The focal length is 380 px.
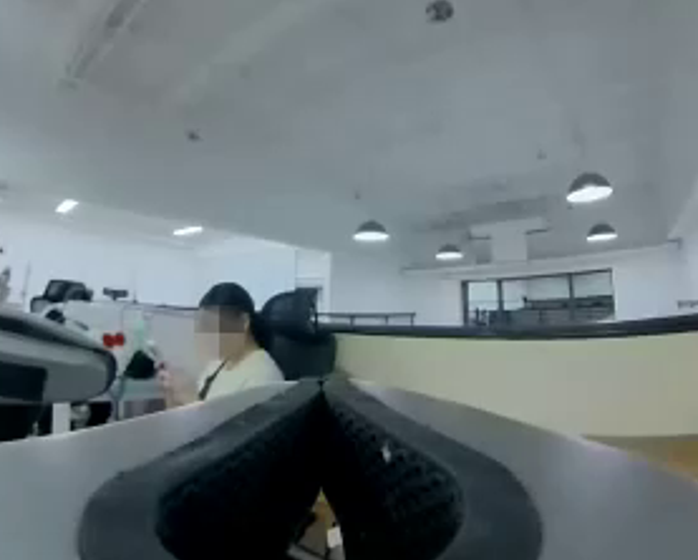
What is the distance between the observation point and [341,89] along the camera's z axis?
146.18 inches

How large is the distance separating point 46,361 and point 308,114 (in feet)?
14.666

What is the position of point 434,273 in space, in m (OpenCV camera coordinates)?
(1.643, -0.098, 7.319)

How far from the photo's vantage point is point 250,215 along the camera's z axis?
16.725ft

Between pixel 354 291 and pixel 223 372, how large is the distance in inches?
219.47

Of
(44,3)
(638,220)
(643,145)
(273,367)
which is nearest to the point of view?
(273,367)

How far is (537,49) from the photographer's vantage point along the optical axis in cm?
300.2

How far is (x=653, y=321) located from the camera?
2.807 feet

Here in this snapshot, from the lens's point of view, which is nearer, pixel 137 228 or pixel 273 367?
pixel 273 367

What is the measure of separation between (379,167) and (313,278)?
7.346 feet

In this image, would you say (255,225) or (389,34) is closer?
(389,34)

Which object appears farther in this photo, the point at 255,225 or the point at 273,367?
the point at 255,225

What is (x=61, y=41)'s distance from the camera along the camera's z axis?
2.563 meters

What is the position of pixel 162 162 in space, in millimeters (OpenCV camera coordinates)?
(-2331, -1396, 4241)

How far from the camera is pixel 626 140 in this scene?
4.178m

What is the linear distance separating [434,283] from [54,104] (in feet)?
22.026

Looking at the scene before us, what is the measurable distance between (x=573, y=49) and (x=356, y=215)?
12.944ft

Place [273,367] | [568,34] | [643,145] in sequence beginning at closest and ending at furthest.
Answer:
[273,367] < [568,34] < [643,145]

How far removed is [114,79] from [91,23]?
1053mm

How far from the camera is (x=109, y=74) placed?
3298 millimetres

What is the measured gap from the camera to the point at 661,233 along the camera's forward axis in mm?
5284

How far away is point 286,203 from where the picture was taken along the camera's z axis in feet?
17.390

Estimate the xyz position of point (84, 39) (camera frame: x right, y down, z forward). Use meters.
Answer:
(-2.464, -2.122, 2.563)
